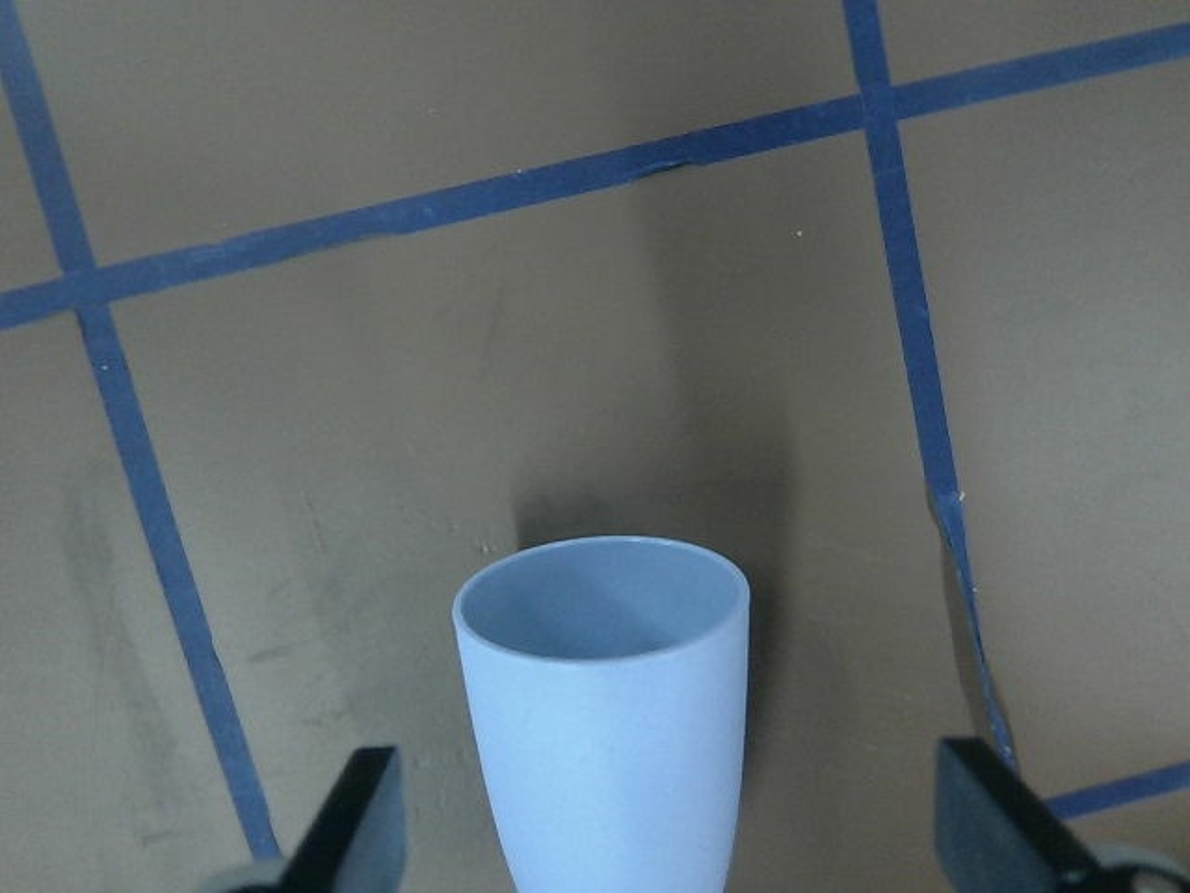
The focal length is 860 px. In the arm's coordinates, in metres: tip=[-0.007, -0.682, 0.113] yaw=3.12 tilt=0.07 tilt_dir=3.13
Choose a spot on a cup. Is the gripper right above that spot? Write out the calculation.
Cup: pixel (605, 642)
Spot straight below the gripper: (641, 684)
Offset right in the picture ≈ -0.005 m
Offset up in the picture ≈ -0.012 m, ignoring height (the point only appears above the landing spot because of the viewpoint)
Picture right, in the arm's axes = (cos(yaw), sin(yaw)) = (cos(3.12), sin(3.12)) = (-1.000, 0.022)
Picture up, in the arm's axes = (-sin(yaw), cos(yaw)) = (-0.022, -1.000)
Move = offset right × picture right + offset up × picture up = -0.005 × (-1.000, 0.022) + (-0.012) × (-0.022, -1.000) = (0.005, 0.012) m
New position = tip + move = (-0.007, -0.682) + (0.005, 0.012) = (-0.002, -0.670) m
Distance to move = √(0.005² + 0.012²) = 0.013 m
Lined up (within 0.02 m)? 0.013 < 0.02, so yes
